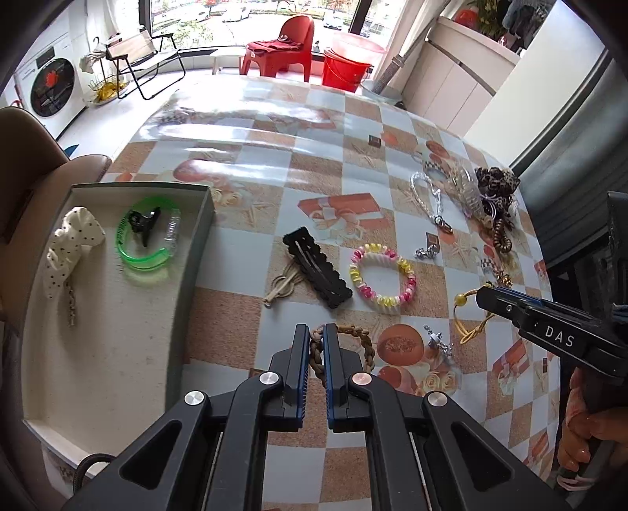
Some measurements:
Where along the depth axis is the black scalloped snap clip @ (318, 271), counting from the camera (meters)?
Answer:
Approximately 0.220 meters
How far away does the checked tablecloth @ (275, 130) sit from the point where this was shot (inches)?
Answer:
Approximately 11.6 inches
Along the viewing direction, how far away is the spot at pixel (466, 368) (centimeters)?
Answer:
Approximately 21.7 centimeters
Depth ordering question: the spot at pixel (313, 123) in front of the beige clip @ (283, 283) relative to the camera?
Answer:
No
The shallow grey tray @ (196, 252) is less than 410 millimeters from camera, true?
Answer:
Yes
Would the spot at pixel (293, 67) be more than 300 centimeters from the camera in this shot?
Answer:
No
